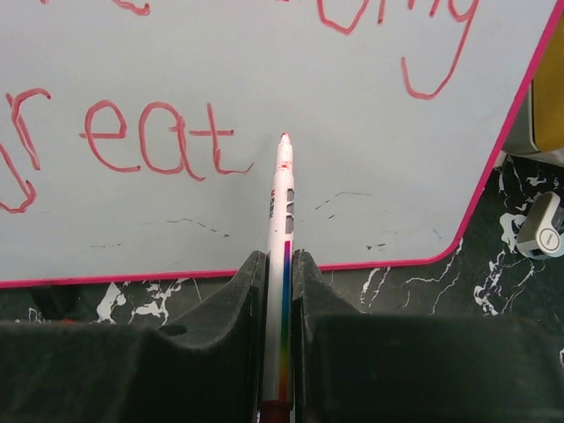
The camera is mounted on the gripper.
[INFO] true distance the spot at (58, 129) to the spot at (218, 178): 9 cm
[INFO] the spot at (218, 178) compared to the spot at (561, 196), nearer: the spot at (218, 178)
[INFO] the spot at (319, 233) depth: 28 cm
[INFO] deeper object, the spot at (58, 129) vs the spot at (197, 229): the spot at (197, 229)
